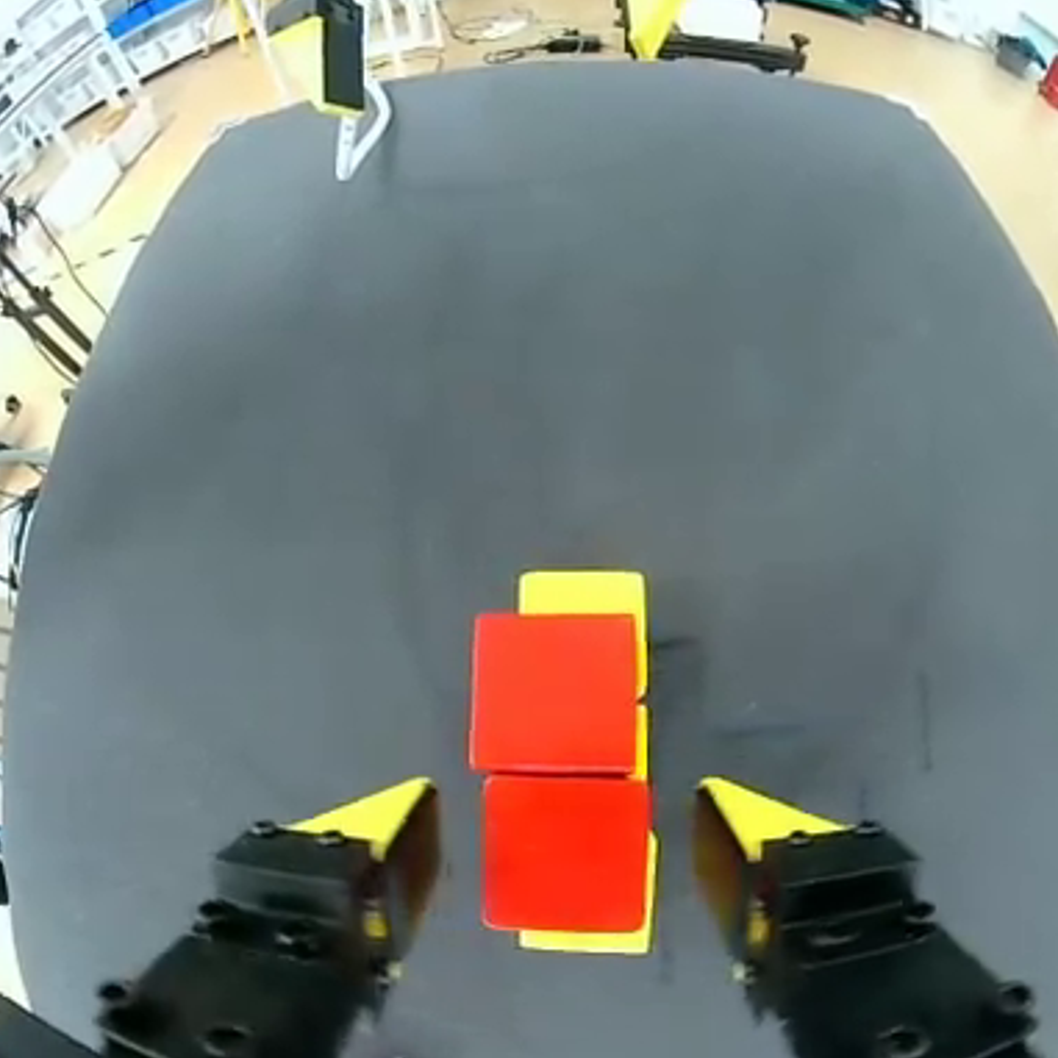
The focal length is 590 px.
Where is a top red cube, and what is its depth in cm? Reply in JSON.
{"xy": [553, 678], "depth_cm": 10.7}
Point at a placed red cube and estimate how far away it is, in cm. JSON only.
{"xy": [565, 840], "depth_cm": 11.5}
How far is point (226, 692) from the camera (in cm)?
22.3
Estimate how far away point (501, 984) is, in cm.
18.8
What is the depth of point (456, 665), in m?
0.226
